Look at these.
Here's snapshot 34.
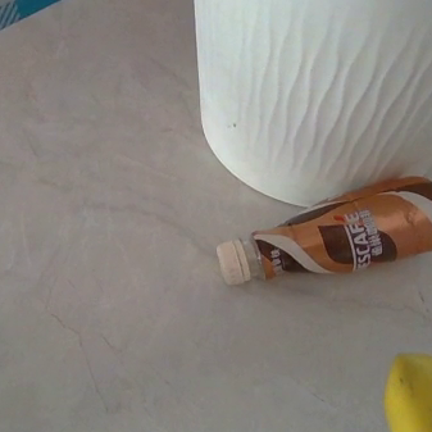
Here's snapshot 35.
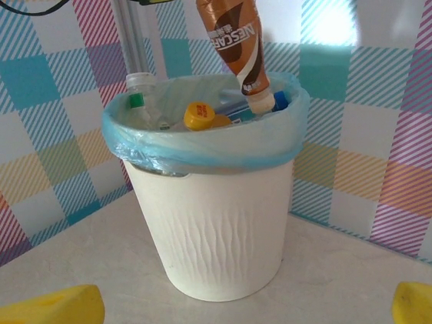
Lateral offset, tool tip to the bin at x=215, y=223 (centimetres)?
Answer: left: 3.7
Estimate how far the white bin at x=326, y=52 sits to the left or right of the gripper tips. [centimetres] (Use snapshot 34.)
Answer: right: 9.7
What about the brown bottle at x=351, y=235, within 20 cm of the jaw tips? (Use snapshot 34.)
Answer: no
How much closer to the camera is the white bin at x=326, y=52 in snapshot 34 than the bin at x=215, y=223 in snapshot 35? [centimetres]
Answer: 9.3
